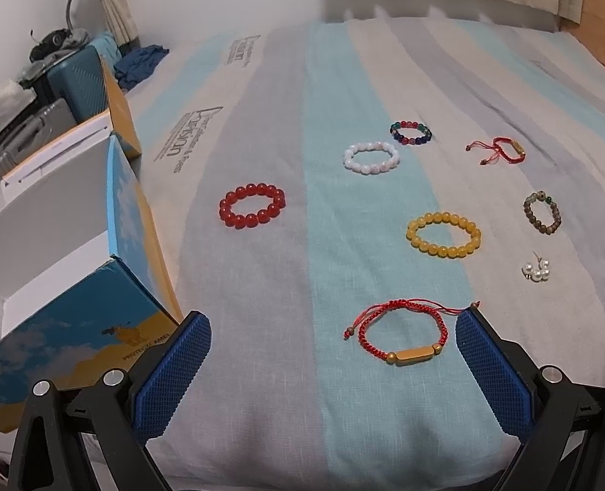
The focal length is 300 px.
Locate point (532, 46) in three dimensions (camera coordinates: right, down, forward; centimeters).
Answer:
(86.3, -76.7, 71.3)

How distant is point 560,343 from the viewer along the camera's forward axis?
182 mm

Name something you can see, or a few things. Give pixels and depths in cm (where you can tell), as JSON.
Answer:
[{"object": "striped bedspread", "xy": [286, 400], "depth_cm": 20.8}, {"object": "yellow bead bracelet", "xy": [442, 234]}, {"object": "gold bar", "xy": [414, 355], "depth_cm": 20.7}, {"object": "teal suitcase", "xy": [74, 75]}, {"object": "red bead bracelet", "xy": [252, 206]}]

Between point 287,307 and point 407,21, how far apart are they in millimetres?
1159

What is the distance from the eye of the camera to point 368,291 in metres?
0.256

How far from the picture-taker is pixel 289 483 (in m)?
0.168

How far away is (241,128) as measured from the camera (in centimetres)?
49.5

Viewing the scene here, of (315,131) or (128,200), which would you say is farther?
(315,131)

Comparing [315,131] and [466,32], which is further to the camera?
[466,32]

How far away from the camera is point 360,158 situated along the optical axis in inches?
14.90

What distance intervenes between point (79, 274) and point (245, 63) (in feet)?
2.552

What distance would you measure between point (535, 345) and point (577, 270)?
4.37 inches

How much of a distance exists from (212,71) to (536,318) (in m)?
0.984

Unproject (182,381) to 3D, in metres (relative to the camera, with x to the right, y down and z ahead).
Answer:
(-0.040, 0.044, 0.086)

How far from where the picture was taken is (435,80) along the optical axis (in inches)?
21.76

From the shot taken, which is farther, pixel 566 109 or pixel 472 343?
pixel 566 109

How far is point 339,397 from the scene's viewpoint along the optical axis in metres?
0.204

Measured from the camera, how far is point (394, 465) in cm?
16.3
